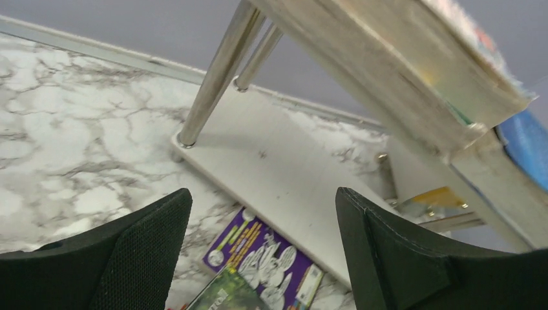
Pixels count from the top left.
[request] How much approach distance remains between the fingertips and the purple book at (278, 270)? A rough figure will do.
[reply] ~0.07 meters
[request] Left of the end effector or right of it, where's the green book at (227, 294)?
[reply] left
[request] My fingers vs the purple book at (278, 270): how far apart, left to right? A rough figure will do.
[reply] right 0.01 meters
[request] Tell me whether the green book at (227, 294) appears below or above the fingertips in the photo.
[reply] below
